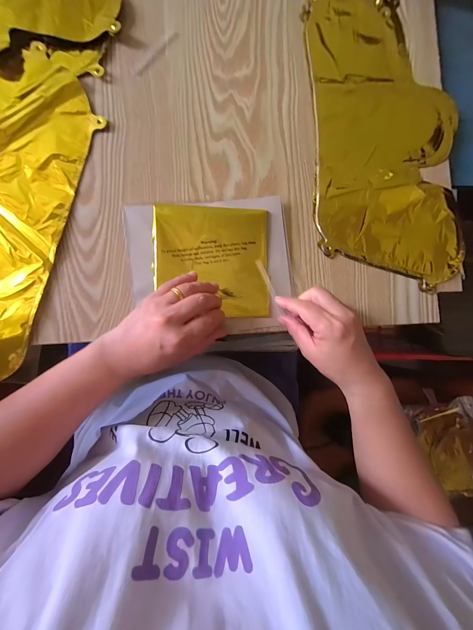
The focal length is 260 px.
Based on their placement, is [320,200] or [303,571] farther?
[320,200]

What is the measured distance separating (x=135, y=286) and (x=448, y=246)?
42.5cm

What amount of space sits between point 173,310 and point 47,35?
1.238 feet

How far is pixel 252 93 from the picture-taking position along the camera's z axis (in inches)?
13.63

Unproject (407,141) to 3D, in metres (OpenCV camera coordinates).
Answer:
(0.239, -0.244, 0.370)

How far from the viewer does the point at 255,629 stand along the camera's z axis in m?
0.138

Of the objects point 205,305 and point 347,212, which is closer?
point 205,305

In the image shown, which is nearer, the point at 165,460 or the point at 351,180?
the point at 165,460

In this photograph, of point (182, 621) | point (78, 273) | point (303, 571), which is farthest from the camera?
point (78, 273)

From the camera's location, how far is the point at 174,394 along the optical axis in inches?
13.58

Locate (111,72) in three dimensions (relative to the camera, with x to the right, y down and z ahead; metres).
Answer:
(-0.156, -0.301, 0.317)

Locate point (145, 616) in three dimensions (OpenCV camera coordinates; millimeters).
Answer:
(-49, 160, 132)

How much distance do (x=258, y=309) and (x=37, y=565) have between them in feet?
0.896

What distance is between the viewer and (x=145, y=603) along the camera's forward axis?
0.445 ft

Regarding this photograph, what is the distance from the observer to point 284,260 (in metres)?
0.328

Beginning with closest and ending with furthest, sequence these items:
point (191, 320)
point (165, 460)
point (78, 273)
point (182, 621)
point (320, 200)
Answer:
1. point (182, 621)
2. point (165, 460)
3. point (191, 320)
4. point (78, 273)
5. point (320, 200)

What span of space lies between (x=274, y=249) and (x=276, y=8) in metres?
0.346

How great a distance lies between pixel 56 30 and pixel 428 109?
1.653 feet

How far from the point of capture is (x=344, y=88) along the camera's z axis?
35.8 centimetres

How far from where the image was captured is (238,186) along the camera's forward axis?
33.2cm

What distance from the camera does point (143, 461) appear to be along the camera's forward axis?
0.195m

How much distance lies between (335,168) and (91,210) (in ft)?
1.040

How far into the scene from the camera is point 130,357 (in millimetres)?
244
